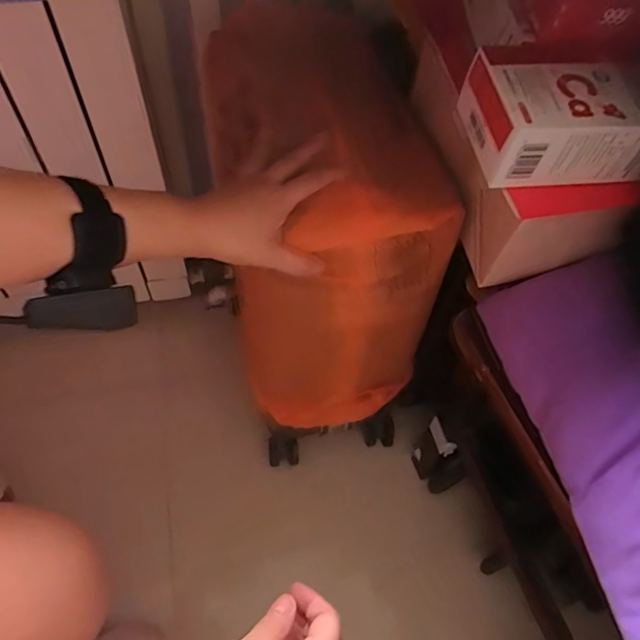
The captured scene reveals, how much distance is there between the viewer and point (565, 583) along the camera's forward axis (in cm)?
77.4

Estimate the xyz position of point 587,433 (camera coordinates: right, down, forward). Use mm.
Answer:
(233, 99, 436)

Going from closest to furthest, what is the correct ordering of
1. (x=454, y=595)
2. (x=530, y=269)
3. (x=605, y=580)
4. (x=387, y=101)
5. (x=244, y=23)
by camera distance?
(x=605, y=580)
(x=530, y=269)
(x=387, y=101)
(x=244, y=23)
(x=454, y=595)

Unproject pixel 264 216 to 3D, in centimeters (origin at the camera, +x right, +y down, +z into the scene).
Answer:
(-4.8, -8.9, 44.1)

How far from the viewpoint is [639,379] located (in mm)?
427

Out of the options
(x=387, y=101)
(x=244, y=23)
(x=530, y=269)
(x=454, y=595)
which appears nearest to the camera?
(x=530, y=269)

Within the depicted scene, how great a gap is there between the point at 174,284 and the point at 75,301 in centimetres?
67.3

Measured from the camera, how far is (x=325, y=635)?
317 mm

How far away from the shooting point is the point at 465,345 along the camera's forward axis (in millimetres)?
582

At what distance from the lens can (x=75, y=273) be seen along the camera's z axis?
346 mm

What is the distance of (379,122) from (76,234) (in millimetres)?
357

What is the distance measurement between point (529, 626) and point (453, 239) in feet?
2.103

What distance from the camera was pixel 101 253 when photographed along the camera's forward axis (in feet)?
1.133

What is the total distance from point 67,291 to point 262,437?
73.9cm

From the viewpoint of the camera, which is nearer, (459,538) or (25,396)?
(459,538)

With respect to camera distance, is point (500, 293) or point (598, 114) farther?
point (500, 293)

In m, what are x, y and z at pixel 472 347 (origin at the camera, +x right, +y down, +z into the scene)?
(0.174, 0.032, 0.574)

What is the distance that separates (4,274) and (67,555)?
186 millimetres

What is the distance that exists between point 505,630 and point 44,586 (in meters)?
0.735

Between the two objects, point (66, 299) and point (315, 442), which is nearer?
point (66, 299)

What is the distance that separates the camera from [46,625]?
312mm

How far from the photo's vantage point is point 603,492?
0.421 metres

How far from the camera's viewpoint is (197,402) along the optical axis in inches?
40.49
